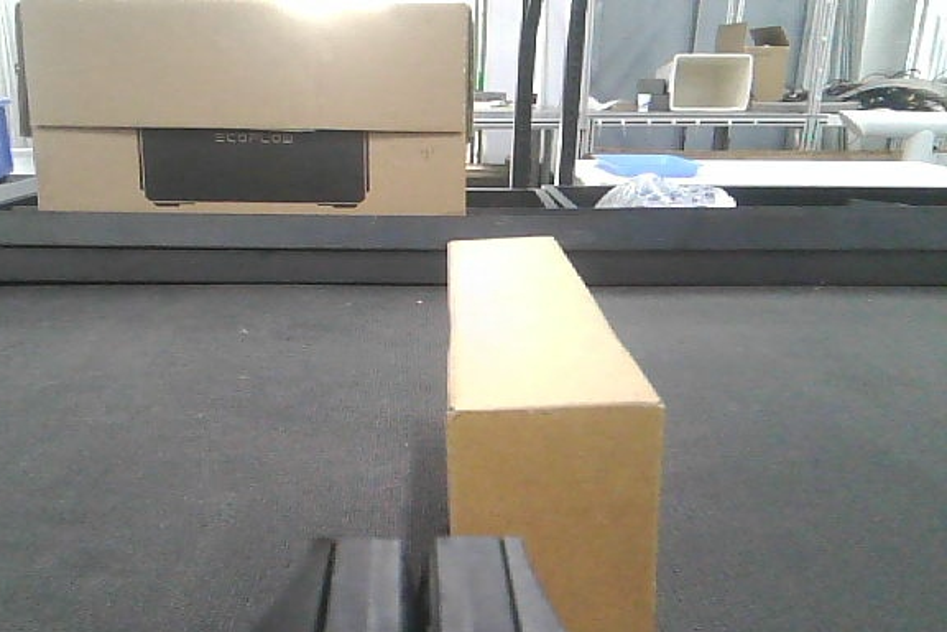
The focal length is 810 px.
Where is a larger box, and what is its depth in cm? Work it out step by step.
Location: (175, 106)
Edge pixels: (30, 103), (468, 109)
Size in pixels = √((468 − 30)² + (109 − 103)²) = 438 px
Physical size ≈ 47.9 cm
Depth = focal length × physical size ÷ size in pixels = 810 × 47.9 ÷ 438 = 88.6 cm
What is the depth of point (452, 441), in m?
0.21
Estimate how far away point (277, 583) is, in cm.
38.9
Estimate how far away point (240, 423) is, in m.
0.56
